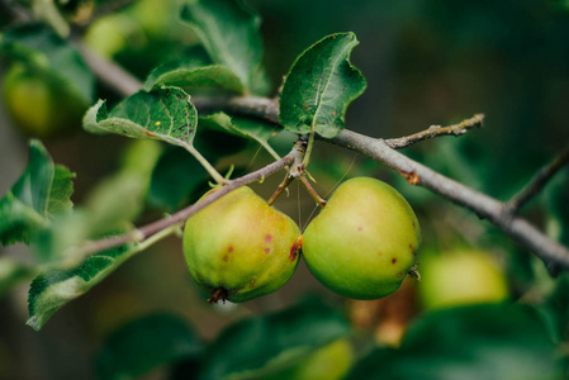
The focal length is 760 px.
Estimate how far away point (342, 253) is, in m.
0.33
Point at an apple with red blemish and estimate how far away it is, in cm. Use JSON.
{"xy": [363, 240], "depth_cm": 32.6}
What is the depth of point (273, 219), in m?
0.34
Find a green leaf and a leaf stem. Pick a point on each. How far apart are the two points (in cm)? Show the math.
Green leaf: at (152, 120), depth ≈ 36.0 cm
Leaf stem: at (205, 165), depth ≈ 34.3 cm
Gap in the image plane ≈ 3.5 cm
Depth gap = 36.0 − 34.3 = 1.7 cm
Distance = √(gap in the image plane² + depth gap²) = √(3.5² + 1.7²) = 3.9 cm
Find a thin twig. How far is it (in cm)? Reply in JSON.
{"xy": [435, 132], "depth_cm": 33.9}
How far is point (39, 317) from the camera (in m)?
0.32
